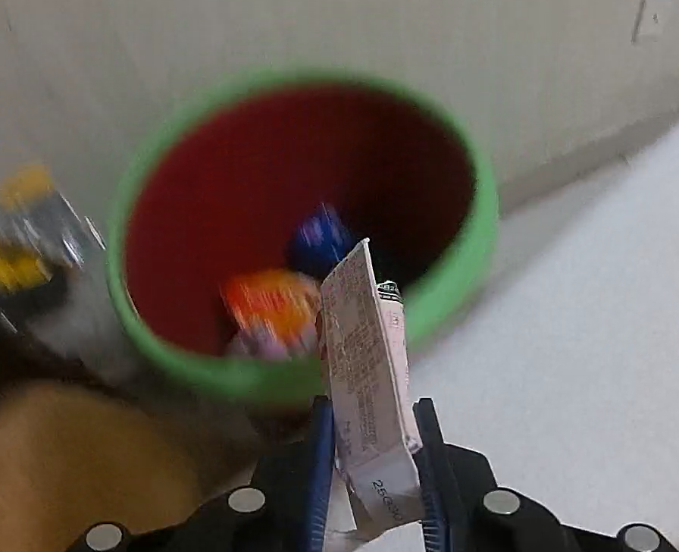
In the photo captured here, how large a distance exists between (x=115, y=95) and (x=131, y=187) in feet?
0.503

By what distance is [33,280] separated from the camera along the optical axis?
0.153 meters

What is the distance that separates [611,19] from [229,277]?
0.637 m

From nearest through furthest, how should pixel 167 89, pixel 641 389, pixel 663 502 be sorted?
pixel 663 502 → pixel 641 389 → pixel 167 89

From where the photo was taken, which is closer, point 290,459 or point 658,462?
point 290,459

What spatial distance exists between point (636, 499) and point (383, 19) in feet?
1.502

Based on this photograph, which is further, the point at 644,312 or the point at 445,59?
the point at 445,59

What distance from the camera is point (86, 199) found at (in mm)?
435

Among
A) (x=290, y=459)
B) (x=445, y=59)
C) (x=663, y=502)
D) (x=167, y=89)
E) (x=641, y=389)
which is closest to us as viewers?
(x=290, y=459)

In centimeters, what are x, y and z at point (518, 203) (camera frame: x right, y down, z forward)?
(31.7, -13.2, 78.1)

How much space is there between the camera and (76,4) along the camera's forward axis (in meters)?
0.287

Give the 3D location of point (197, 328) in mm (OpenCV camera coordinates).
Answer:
(-110, 40, 347)

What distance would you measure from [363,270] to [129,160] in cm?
38.5

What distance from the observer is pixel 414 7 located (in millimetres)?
426

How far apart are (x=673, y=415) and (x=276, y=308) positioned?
0.275 meters

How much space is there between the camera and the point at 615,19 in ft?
1.729

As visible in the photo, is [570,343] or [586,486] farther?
[570,343]

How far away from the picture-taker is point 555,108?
0.642m

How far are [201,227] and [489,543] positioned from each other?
1.105ft

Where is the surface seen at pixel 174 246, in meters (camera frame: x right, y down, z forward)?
(-0.125, -0.023, 0.337)

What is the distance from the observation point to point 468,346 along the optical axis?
0.217 m

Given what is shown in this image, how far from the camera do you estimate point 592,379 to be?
0.642ft

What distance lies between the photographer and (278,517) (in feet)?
0.249
